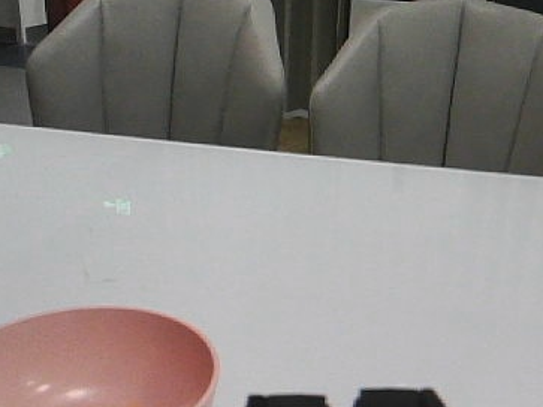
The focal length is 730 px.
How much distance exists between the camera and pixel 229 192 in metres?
0.79

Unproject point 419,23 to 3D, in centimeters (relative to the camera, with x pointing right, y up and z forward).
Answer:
(25.6, 31.0, 127.6)

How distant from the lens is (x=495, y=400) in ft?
1.45

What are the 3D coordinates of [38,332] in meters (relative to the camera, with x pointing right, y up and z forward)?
(-0.126, -0.070, 0.408)

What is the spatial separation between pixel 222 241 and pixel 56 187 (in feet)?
0.72

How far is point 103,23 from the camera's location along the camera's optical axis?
1401 mm

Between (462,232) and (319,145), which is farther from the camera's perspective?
(319,145)

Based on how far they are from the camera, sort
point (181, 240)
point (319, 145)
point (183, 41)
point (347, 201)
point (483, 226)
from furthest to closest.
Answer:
point (183, 41)
point (319, 145)
point (347, 201)
point (483, 226)
point (181, 240)

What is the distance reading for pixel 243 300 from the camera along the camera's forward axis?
55.9 cm

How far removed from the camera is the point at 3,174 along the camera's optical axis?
818 mm

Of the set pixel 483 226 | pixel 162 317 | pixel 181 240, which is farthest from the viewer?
pixel 483 226

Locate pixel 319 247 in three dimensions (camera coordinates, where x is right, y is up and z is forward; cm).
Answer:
(4.3, -3.9, 65.4)

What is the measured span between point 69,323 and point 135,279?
6.88 inches

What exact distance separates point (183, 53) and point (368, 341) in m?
1.00

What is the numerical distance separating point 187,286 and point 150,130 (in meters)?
0.90

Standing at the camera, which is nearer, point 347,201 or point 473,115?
point 347,201

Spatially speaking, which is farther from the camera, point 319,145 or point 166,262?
point 319,145

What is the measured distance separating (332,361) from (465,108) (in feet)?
2.89

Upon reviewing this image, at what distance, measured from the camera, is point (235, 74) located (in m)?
1.34

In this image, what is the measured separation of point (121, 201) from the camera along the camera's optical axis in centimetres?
75.0

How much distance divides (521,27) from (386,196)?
0.60 metres

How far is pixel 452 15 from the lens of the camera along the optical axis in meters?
1.28

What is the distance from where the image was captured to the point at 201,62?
4.557 ft
